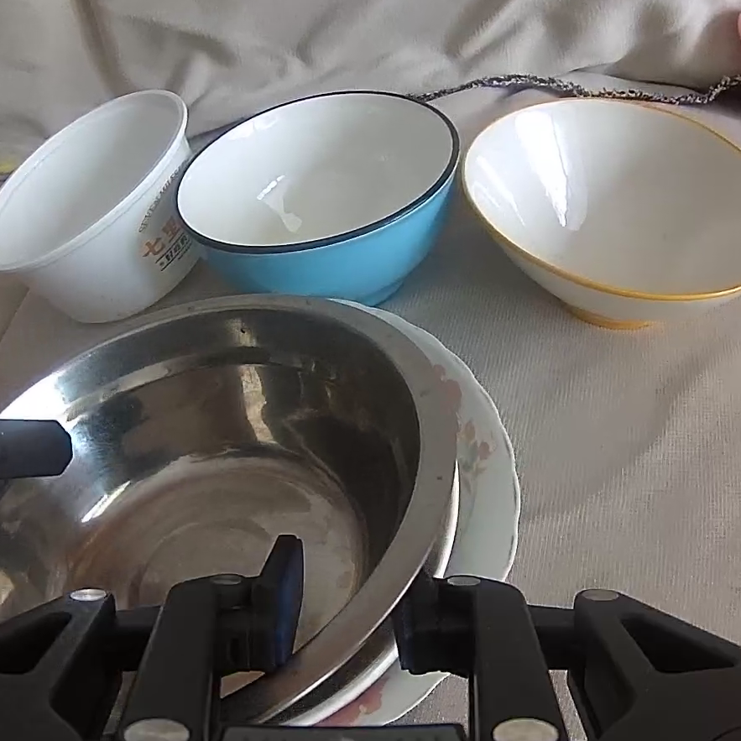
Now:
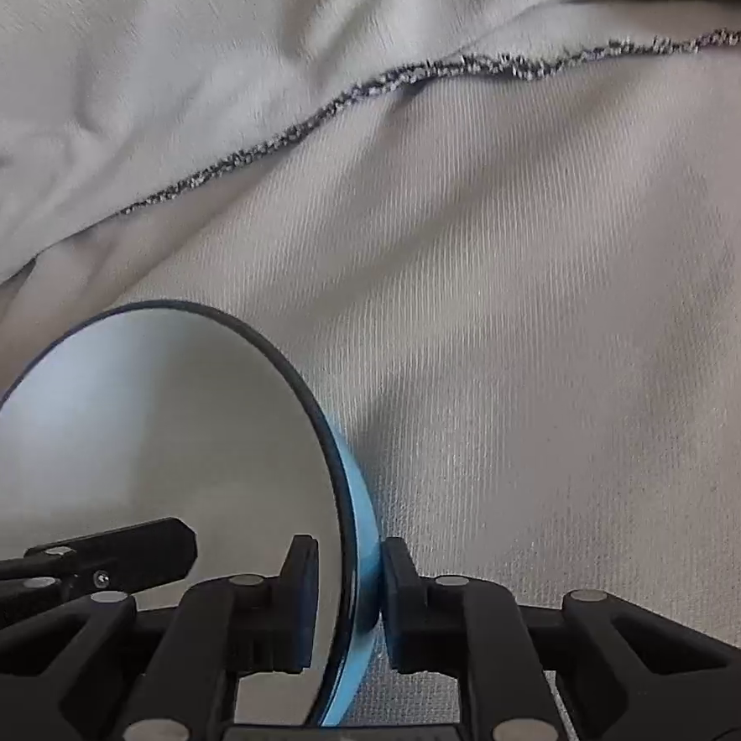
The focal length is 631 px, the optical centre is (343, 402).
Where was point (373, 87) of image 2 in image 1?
[495, 80]
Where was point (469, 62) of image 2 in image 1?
[551, 81]
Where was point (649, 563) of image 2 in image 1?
[635, 262]
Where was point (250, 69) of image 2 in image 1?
[424, 54]
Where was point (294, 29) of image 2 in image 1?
[457, 40]
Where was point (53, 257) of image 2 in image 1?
hidden
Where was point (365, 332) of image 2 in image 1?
hidden
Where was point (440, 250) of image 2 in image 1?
hidden
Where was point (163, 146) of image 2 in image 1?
[357, 79]
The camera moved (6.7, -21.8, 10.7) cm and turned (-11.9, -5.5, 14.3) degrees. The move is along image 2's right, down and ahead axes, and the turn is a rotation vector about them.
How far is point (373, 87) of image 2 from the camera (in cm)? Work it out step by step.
Same point in image 1: (495, 80)
Lens distortion: too large to triangulate
Depth by eye ~ 25.4 cm
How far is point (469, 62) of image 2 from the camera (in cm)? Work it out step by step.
Same point in image 1: (551, 81)
Lens distortion: too large to triangulate
Depth by eye ~ 24.0 cm
